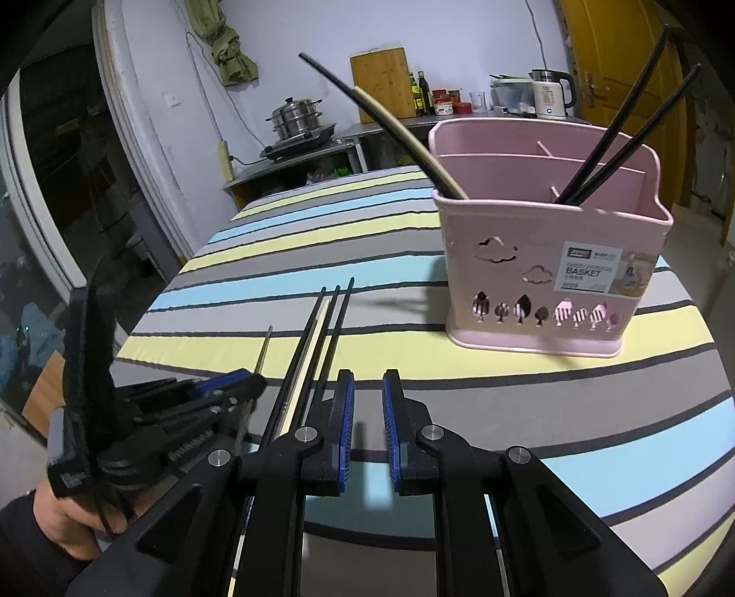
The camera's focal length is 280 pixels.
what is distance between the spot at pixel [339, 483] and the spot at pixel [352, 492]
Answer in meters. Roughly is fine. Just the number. 0.10
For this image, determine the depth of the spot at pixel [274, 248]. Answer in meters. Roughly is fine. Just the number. 0.40
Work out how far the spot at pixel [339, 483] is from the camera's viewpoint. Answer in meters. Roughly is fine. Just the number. 0.06
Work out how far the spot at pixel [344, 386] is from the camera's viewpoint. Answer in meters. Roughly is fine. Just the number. 0.10
